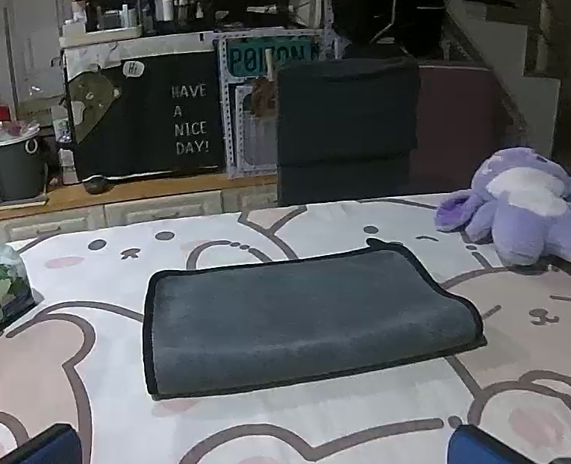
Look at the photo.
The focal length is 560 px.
Question: Check which of the towel seen at (304, 318) and the spot at (171, 407) is farther from the camera.
a: the towel seen at (304, 318)
b: the spot at (171, 407)
Answer: a

Question: Check which of the spot at (133, 192) and the spot at (57, 443) is farther from the camera.
a: the spot at (57, 443)
b: the spot at (133, 192)
Answer: b

Question: Let me know the depth of the spot at (190, 57).
a: 355cm
b: 209cm
Answer: b

